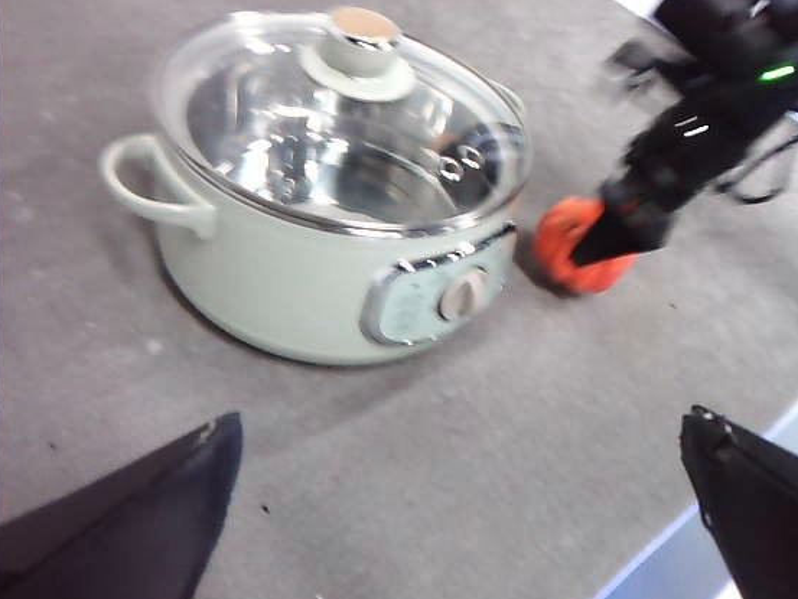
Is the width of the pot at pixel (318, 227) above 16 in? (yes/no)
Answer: no
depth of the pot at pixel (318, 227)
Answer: approx. 0.345 m
